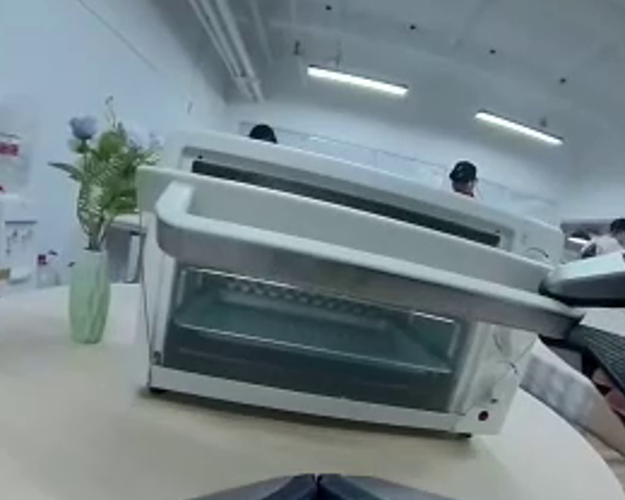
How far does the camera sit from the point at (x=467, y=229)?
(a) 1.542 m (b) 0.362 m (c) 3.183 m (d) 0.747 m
(b)
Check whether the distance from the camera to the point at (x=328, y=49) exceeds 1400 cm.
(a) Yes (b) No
(b)
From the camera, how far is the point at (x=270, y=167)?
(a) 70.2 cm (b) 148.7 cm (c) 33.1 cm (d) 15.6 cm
(c)
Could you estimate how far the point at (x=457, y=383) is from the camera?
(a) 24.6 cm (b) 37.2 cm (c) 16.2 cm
(b)
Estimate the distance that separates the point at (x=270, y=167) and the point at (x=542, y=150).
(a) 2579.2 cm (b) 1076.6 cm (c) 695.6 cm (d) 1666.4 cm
(c)
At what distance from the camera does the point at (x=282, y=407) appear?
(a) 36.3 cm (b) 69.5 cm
(a)
